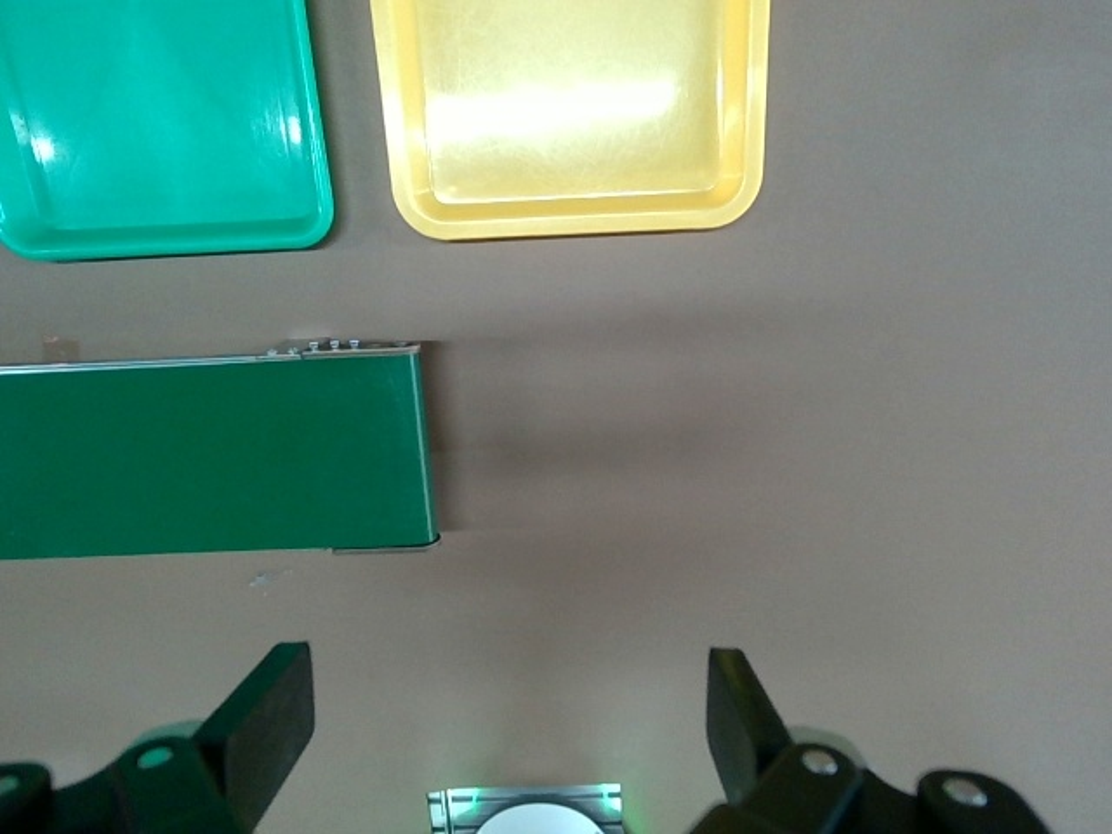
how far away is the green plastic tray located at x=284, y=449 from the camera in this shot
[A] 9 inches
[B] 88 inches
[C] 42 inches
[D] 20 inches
D
